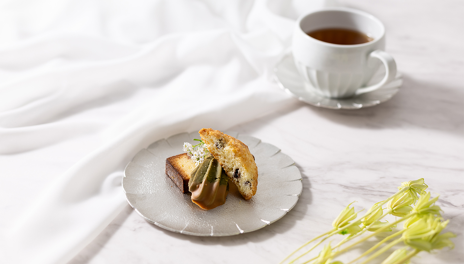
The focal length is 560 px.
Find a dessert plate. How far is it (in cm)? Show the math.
Pixel: (220, 218)
Opposite edges: (124, 190), (301, 193)
Span in the image = √((301 − 124)² + (193 − 190)²) = 177 px
Actual span ≈ 16.4 cm
Depth = focal length × actual span ÷ span in the image = 560 × 16.4 ÷ 177 = 51.9 cm
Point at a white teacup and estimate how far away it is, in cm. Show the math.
Pixel: (340, 57)
Opposite edges: (292, 38), (395, 71)
Span in the image = √((395 − 292)² + (71 − 38)²) = 108 px
Actual span ≈ 12.4 cm
Depth = focal length × actual span ÷ span in the image = 560 × 12.4 ÷ 108 = 64.3 cm
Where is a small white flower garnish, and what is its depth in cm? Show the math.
Pixel: (197, 152)
Opposite edges: (184, 143), (207, 157)
Span in the image = √((207 − 184)² + (157 − 143)²) = 27 px
Actual span ≈ 2.6 cm
Depth = focal length × actual span ÷ span in the image = 560 × 2.6 ÷ 27 = 53.9 cm
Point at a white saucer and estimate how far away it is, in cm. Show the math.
Pixel: (315, 99)
Opposite edges: (275, 80), (392, 96)
Span in the image = √((392 − 275)² + (96 − 80)²) = 118 px
Actual span ≈ 14.3 cm
Depth = focal length × actual span ÷ span in the image = 560 × 14.3 ÷ 118 = 67.9 cm
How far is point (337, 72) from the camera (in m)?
0.631
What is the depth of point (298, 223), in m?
0.510
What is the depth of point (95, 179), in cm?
54.7
